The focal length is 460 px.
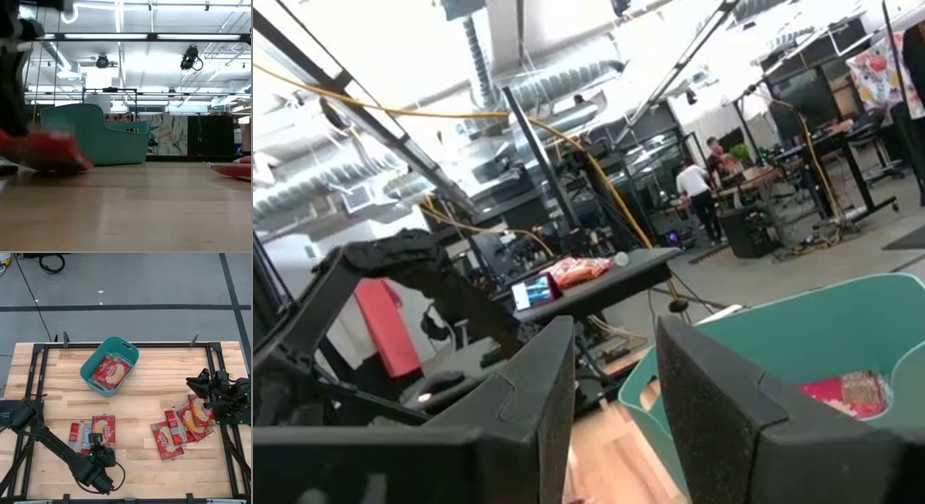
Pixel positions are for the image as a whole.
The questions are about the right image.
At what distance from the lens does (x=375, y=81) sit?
11.706 feet

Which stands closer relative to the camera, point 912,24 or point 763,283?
point 763,283

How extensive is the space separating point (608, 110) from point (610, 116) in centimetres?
7.3

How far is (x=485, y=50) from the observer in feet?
11.823

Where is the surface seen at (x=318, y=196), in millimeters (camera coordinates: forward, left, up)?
(3891, 2378, 485)

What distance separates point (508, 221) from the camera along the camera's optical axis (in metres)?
5.075

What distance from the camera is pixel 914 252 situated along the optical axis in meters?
3.150

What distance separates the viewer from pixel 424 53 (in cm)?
360.4

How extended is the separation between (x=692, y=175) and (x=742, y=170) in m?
0.524

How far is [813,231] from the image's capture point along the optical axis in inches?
176.20

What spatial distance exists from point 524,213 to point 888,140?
4.016m

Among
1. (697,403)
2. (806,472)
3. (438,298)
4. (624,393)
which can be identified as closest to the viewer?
(806,472)

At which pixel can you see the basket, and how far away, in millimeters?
(805, 349), 497 millimeters

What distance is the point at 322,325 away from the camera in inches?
19.35

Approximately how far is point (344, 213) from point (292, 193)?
1.533 ft

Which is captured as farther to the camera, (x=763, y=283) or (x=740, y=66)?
(x=740, y=66)

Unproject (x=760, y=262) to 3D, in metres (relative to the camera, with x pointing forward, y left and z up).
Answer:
(4.545, -1.702, -0.105)

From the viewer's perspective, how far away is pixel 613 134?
17.270 feet
